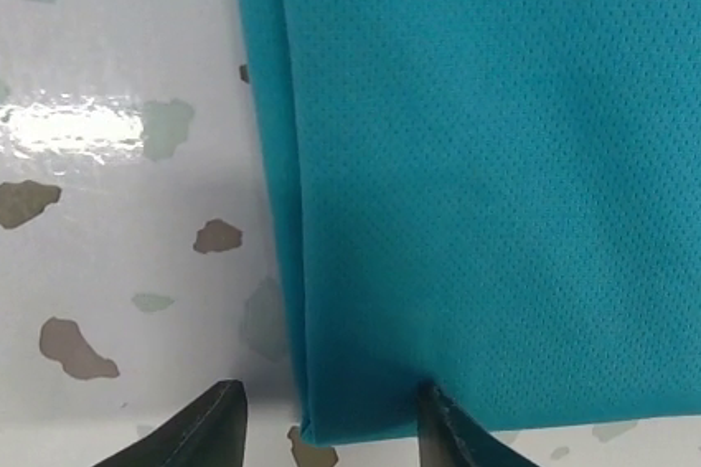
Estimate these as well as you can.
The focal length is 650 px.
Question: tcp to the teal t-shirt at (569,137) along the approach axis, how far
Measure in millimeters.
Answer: 26 mm

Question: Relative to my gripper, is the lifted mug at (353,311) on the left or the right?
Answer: I don't see the lifted mug anywhere in the frame.

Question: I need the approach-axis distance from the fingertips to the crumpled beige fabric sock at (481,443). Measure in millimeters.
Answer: I don't see any crumpled beige fabric sock in this image.

